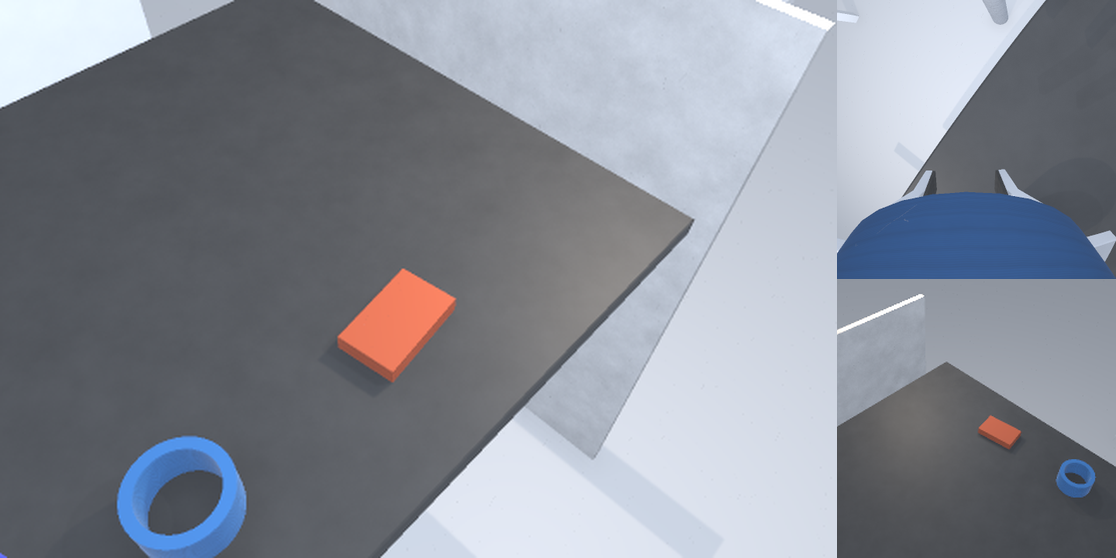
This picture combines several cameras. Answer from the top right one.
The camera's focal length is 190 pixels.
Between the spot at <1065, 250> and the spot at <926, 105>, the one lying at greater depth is the spot at <926, 105>.
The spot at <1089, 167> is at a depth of 172 mm.
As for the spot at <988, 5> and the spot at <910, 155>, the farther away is the spot at <910, 155>.
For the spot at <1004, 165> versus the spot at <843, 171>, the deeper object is the spot at <843, 171>.
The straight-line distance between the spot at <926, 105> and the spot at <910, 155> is 407 mm.
